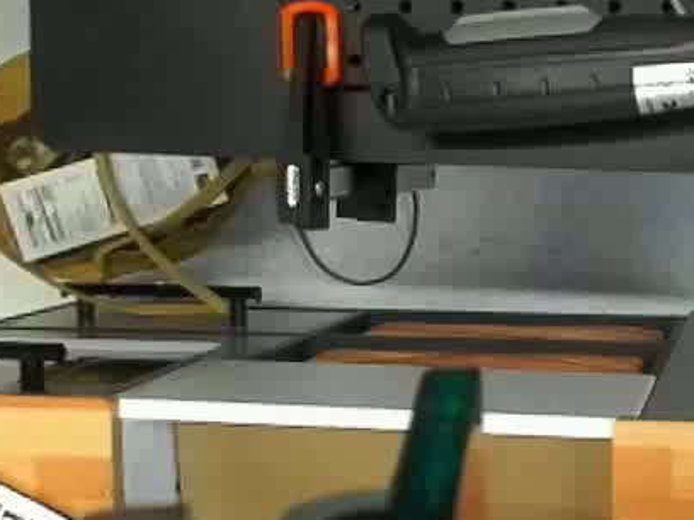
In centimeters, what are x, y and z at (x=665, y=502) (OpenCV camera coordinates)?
(19.4, 15.0, 74.6)

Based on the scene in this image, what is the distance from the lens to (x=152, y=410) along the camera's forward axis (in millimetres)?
913

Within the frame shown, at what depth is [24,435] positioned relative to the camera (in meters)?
0.927

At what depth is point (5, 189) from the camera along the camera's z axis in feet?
4.242

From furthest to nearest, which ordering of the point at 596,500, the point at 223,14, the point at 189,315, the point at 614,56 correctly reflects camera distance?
the point at 189,315 → the point at 596,500 → the point at 223,14 → the point at 614,56

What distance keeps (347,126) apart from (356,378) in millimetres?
328

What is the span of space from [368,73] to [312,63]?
0.046 metres

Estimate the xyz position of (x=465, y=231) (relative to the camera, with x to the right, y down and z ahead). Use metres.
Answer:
(0.132, -0.031, 1.397)

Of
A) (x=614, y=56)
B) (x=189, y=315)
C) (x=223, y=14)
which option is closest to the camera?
(x=614, y=56)

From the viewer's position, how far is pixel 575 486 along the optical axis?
85.5cm

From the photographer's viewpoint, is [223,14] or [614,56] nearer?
[614,56]

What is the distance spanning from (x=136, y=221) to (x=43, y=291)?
32.2 centimetres

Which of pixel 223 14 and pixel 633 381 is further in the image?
pixel 633 381

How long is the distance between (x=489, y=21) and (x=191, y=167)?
689mm

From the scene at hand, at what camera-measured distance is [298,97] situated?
64.5cm

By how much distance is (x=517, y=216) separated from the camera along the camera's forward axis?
1371 mm

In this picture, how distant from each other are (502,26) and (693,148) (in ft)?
0.383

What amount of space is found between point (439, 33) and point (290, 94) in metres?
0.087

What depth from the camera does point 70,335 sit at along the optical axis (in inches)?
53.00

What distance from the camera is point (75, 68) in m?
0.727

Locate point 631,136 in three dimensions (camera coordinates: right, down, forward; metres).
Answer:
(0.148, -0.065, 0.641)

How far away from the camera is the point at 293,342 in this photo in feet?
3.966
